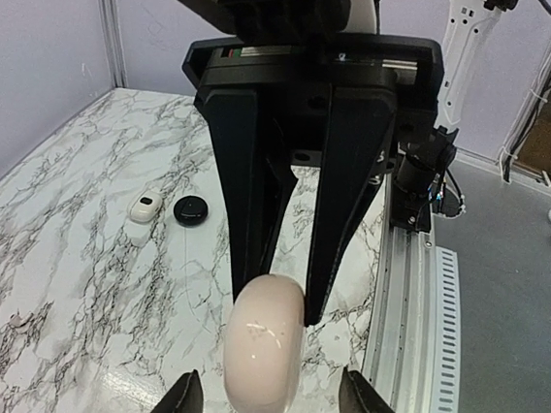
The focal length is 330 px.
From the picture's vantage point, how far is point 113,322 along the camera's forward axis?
0.337 meters

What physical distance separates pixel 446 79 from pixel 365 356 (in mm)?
368

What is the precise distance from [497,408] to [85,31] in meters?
1.065

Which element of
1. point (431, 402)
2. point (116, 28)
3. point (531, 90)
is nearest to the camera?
point (431, 402)

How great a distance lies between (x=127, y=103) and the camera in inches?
27.95

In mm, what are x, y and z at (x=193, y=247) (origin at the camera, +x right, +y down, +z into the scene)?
(-109, 55, 426)

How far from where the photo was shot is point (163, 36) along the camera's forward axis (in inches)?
27.88

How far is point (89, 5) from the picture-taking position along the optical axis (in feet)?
2.019

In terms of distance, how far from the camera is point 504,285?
412 millimetres

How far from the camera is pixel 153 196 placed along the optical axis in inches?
18.03

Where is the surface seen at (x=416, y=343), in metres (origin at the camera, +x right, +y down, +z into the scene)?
(0.172, 0.164, 0.347)

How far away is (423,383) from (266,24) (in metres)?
0.383

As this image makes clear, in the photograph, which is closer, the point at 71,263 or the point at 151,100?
the point at 71,263

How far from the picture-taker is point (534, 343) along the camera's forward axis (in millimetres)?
340

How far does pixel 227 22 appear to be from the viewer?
2.91 inches

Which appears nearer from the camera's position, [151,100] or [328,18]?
[328,18]

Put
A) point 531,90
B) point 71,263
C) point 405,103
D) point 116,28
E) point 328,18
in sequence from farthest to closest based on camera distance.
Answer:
1. point 116,28
2. point 531,90
3. point 71,263
4. point 405,103
5. point 328,18

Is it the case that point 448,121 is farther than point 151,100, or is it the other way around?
point 151,100

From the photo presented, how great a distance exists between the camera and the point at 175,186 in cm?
50.9

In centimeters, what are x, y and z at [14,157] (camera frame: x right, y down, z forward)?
(-56.3, -11.2, 54.7)

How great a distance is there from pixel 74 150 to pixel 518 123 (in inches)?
36.93

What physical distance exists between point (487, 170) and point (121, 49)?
960 mm

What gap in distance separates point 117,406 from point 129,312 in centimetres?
11.5
